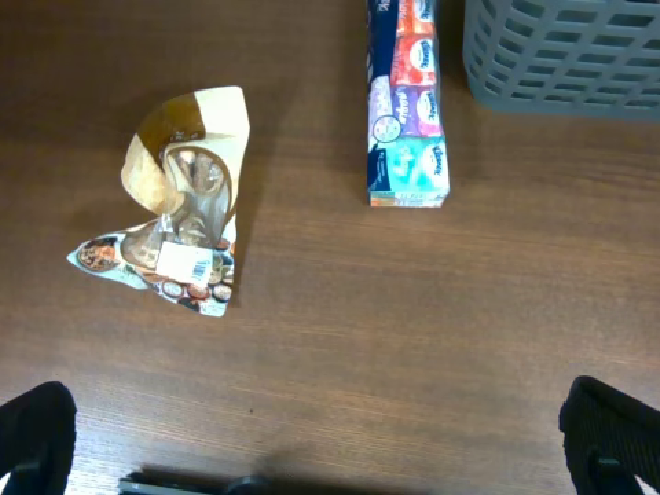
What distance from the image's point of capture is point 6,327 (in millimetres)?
457

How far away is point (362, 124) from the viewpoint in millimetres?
475

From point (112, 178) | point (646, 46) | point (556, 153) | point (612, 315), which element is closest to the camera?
point (646, 46)

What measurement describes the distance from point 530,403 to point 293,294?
24.0cm

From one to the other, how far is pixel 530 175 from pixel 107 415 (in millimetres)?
477

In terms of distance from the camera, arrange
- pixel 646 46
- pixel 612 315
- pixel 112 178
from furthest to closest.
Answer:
pixel 112 178
pixel 612 315
pixel 646 46

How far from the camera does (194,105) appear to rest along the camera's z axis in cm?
42.4

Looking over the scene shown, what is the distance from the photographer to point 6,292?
0.466 m

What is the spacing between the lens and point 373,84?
42.4 centimetres

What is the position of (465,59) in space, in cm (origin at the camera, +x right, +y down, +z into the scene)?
(13.6, -18.9, 44.5)

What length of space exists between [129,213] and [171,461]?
25.0cm

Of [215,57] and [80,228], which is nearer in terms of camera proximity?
[80,228]

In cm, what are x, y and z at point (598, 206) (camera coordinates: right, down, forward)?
(26.6, -4.0, 43.3)

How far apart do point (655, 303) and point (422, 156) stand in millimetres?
260

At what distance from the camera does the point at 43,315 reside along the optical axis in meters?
0.457

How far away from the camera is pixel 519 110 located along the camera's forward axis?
0.459 m

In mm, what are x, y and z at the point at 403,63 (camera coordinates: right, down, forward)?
(70, -174, 421)

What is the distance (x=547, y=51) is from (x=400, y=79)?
0.414 ft

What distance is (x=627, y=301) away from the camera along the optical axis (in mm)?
411

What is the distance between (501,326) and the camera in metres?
0.416

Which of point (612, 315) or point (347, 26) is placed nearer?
point (612, 315)

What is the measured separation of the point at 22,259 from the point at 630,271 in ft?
2.012

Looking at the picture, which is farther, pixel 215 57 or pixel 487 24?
pixel 215 57
